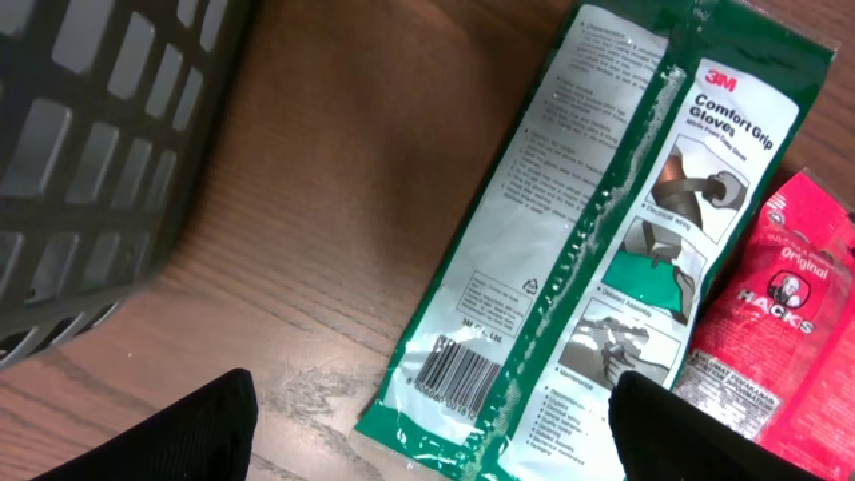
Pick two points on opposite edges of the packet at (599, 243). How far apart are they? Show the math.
True size ≈ 12.5 cm
Endpoints: (485, 183), (701, 296)
Size in the image = √((701 − 485)² + (296 − 183)²) = 244 px
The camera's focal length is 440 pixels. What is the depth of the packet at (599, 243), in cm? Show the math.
Distance = focal length × true size ÷ size in the image = 440 × 12.5 ÷ 244 = 22.5 cm
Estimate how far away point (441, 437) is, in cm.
22.3
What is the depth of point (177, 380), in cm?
23.0
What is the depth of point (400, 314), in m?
0.235
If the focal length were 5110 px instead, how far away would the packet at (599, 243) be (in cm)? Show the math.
Distance = focal length × true size ÷ size in the image = 5110 × 12.5 ÷ 244 = 261.8 cm
